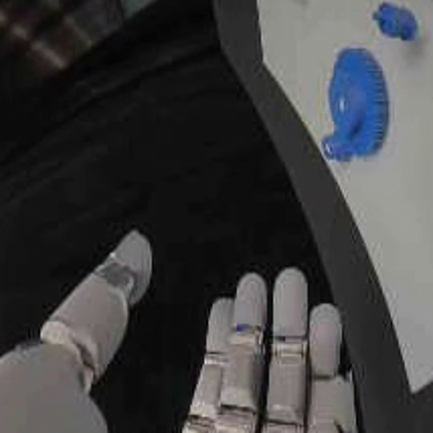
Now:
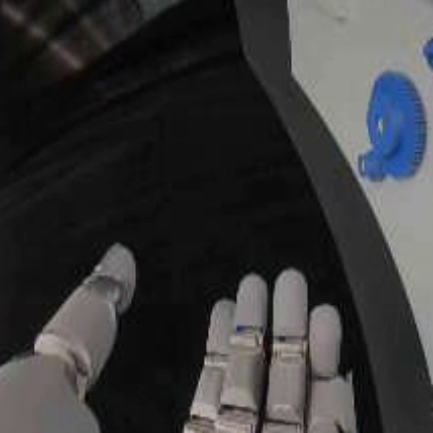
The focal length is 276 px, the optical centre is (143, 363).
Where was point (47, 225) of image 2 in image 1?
[31, 226]
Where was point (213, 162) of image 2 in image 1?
[194, 157]
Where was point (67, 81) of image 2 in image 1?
[51, 81]
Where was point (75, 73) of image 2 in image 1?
[59, 72]
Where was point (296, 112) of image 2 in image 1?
[270, 101]
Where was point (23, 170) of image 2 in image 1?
[7, 172]
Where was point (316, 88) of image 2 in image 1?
[284, 74]
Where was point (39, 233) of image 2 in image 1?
[24, 234]
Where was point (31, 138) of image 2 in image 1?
[15, 140]
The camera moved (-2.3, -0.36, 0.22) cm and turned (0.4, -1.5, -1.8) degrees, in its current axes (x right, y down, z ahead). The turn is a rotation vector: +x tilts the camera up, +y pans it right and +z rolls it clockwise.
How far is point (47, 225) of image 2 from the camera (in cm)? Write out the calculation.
In image 1: (31, 226)
Lens distortion: too large to triangulate
Depth ≈ 101.1 cm
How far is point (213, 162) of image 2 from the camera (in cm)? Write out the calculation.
In image 1: (194, 157)
Lens distortion: too large to triangulate
Depth ≈ 74.8 cm
